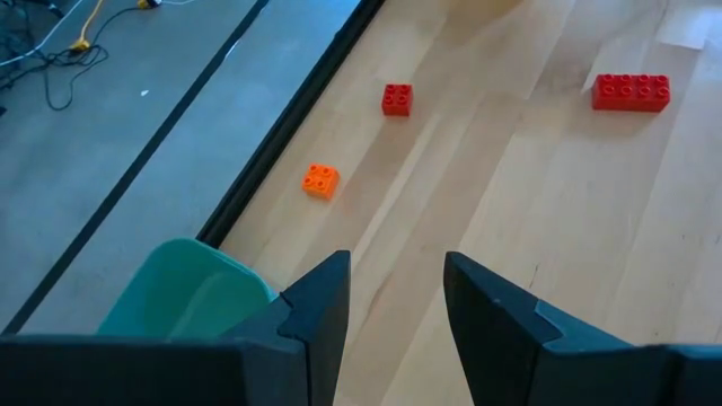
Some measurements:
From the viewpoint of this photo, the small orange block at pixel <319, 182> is 410 mm away.
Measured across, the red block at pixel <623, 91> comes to 38 mm.
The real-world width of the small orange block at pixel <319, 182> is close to 36 mm.
